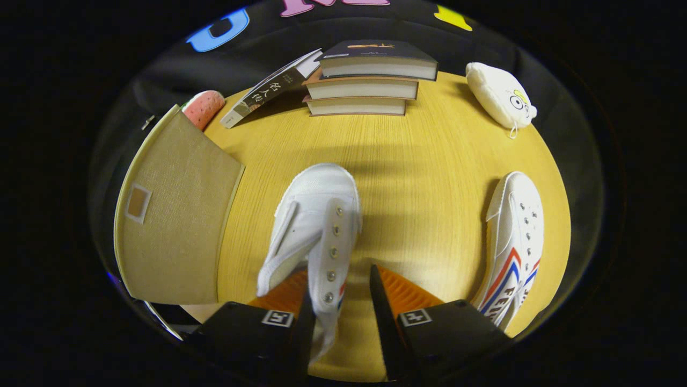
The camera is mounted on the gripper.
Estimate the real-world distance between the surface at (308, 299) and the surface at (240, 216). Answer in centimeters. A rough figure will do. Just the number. 21
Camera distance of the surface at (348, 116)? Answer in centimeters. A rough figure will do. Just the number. 28
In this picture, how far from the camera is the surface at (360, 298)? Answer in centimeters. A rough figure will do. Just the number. 17
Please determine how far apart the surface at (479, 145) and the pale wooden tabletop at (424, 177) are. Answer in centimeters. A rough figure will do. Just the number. 13
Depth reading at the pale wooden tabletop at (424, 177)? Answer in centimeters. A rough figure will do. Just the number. 21
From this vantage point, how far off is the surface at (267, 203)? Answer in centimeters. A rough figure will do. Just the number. 24
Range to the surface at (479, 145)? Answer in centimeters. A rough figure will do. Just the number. 22
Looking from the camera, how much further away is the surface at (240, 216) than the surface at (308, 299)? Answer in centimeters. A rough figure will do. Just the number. 15
